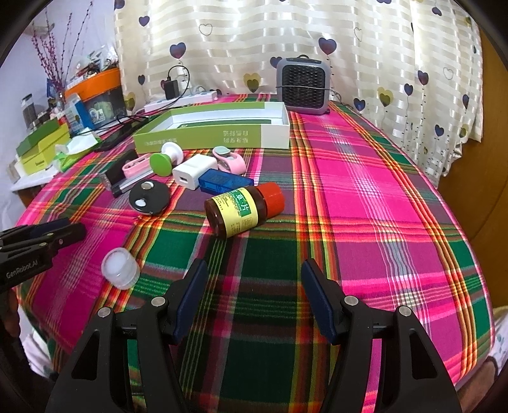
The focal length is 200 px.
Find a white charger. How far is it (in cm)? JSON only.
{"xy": [187, 172], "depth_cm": 18.3}
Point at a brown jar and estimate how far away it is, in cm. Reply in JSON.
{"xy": [235, 211], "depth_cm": 12.9}
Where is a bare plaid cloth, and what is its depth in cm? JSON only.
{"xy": [360, 207], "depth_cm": 16.6}
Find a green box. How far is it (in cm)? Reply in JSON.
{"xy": [231, 125], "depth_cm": 23.4}
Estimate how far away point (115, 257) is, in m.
0.113
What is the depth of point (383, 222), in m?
0.151
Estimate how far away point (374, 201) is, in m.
0.172
